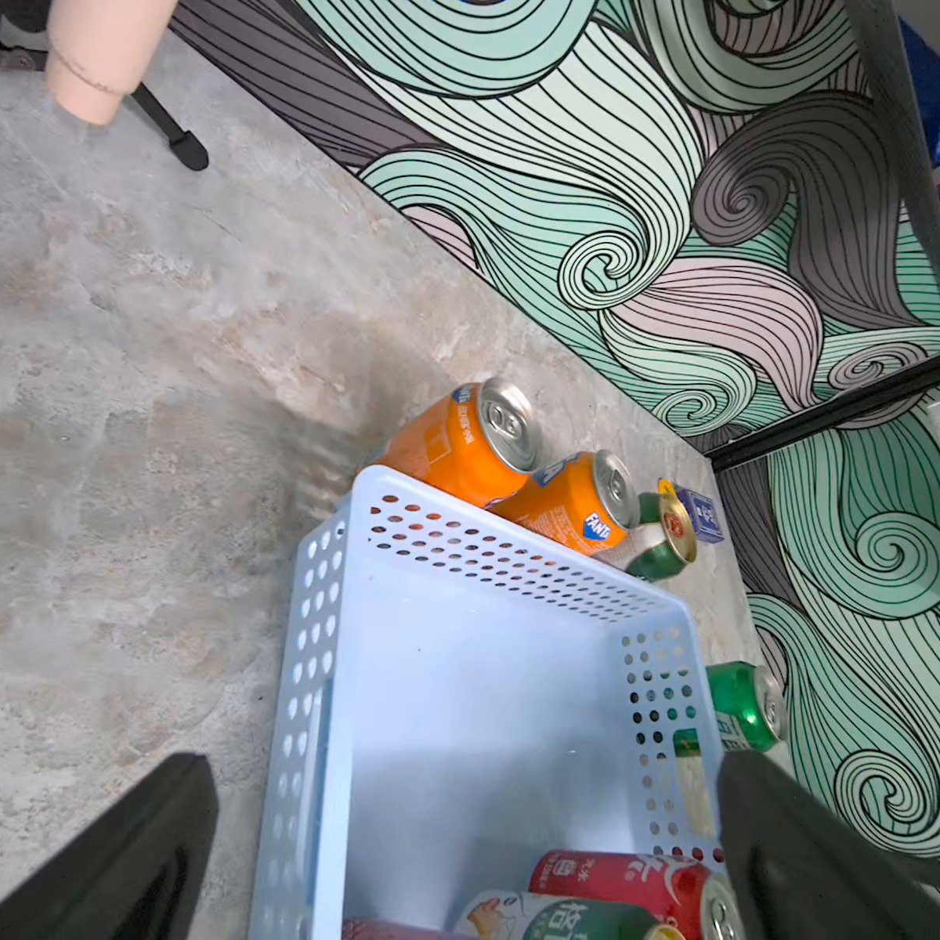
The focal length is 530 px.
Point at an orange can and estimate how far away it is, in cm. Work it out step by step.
Pixel: (466, 445)
Endpoints: (433, 405), (501, 498)
Apparent size = √((501 − 433)² + (498 − 405)²) = 115 px
True size ≈ 6.1 cm
Distance from the camera = focal length × true size / apparent size = 530 × 6.1 / 115 = 28.1 cm
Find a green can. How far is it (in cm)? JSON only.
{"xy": [742, 687], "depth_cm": 41.0}
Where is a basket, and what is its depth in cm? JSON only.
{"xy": [492, 674], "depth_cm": 36.8}
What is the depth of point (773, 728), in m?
0.406
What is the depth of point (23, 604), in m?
0.208
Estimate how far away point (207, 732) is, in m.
0.237
